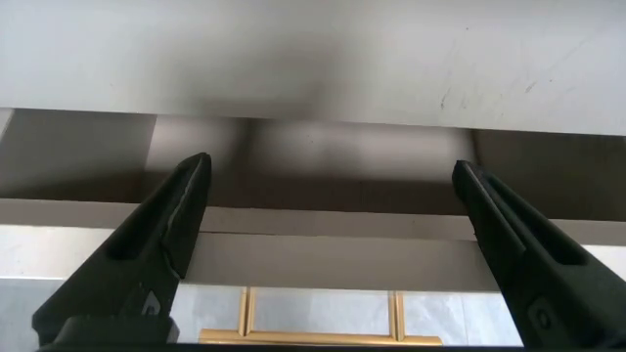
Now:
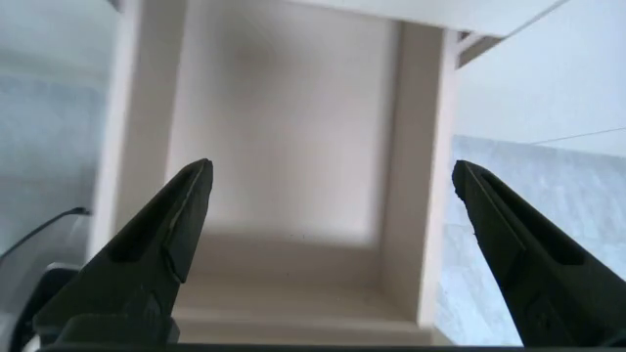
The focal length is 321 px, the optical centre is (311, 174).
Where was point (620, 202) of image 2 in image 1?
out of view
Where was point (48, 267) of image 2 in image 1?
out of view
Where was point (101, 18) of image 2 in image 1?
out of view
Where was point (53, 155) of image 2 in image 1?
out of view
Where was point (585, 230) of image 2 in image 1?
out of view
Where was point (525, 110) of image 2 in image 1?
out of view
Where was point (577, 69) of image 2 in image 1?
out of view
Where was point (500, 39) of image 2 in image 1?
out of view
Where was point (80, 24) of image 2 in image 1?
out of view
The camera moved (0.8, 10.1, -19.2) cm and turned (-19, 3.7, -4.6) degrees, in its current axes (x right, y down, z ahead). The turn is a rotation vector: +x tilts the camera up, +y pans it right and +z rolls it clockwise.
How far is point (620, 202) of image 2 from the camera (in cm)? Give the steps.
In image 1: out of view, so can't triangulate
Depth by eye ≈ 94.0 cm
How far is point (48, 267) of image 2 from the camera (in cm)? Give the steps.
In image 1: out of view, so can't triangulate
Depth by eye ≈ 54.9 cm
